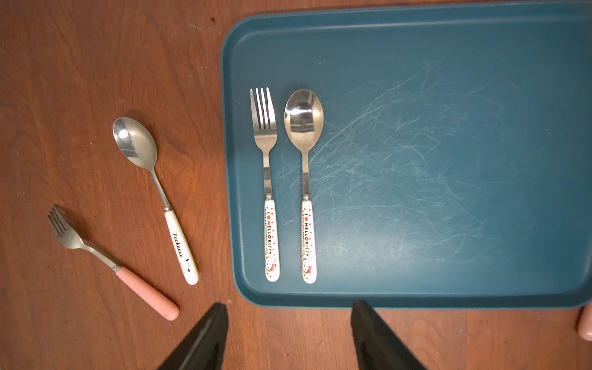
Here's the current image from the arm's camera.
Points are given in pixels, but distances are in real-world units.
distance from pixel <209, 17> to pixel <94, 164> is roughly 18.6 cm
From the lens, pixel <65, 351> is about 25.4 cm away.
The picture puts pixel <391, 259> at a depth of 22.0 cm.
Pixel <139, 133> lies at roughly 19.8 cm from the camera.
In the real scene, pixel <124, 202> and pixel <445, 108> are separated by 34.2 cm, point to point.
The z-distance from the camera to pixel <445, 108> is 19.8 cm.
